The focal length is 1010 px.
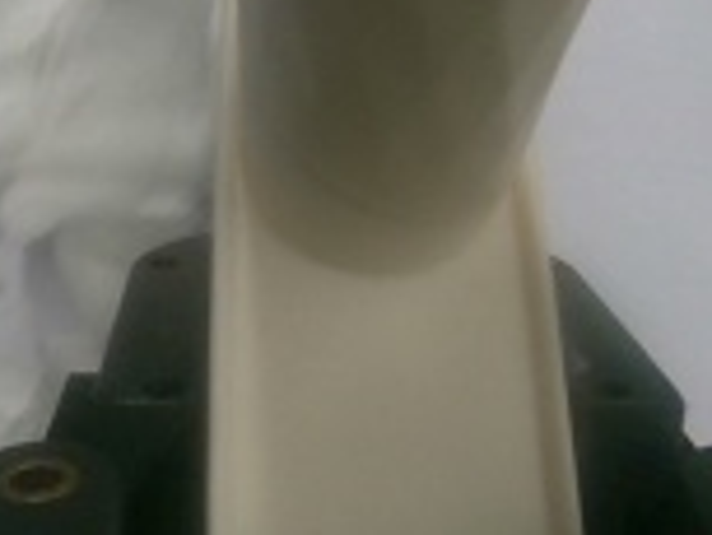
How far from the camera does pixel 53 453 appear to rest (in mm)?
74

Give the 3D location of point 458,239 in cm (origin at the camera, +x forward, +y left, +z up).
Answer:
(9.1, -0.9, 0.2)

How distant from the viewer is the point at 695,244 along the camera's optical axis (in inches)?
9.42

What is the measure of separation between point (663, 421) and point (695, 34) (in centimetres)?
21.5

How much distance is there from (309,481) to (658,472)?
2.7cm

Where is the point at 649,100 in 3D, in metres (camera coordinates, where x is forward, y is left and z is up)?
(0.257, -0.071, 0.041)

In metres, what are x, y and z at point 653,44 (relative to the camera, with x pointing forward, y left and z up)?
(0.268, -0.075, 0.057)

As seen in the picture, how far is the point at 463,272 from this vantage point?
0.090 metres

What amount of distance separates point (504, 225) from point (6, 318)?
0.323ft

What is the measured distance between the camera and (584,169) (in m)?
0.236

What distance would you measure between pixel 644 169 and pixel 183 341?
17.8cm

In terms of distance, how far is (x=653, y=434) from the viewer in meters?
0.084

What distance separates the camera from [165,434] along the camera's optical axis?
80mm

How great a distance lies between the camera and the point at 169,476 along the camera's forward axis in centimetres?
7.9

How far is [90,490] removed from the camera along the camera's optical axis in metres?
0.070

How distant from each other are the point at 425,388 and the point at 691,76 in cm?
21.0

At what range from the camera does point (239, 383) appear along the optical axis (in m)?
0.082
